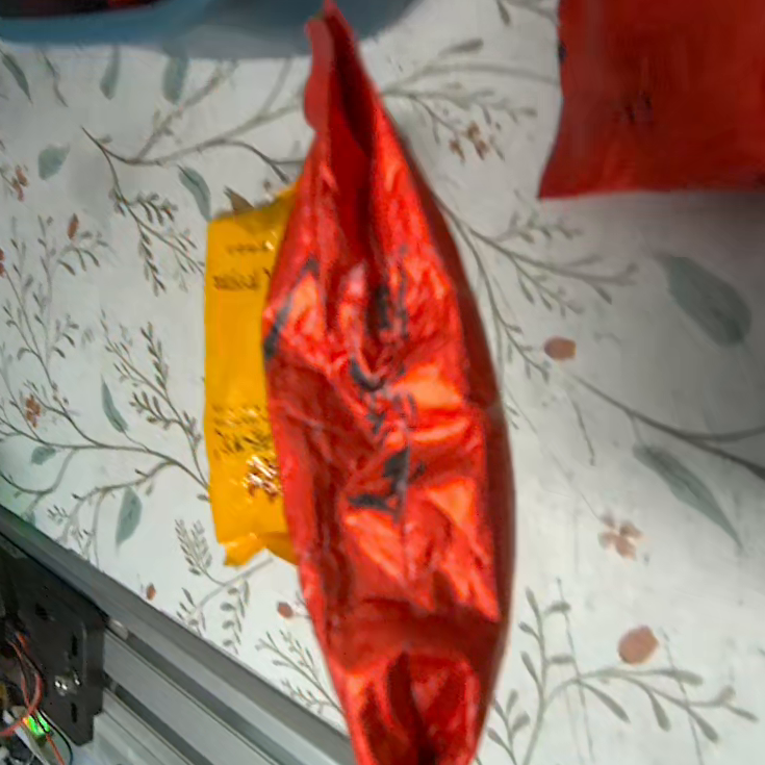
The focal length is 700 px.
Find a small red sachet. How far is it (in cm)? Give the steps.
Position in the image: (364, 251)
Opposite edges: (278, 452), (502, 414)
Apparent size = sqrt((502 - 278)^2 + (452 - 414)^2) = 227 px
Physical size ≈ 2.7 cm
Distance from the camera = focal length * physical size / apparent size = 700 * 2.7 / 227 = 8.3 cm
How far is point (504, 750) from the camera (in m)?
0.201
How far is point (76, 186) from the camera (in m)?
0.310
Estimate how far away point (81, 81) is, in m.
0.300
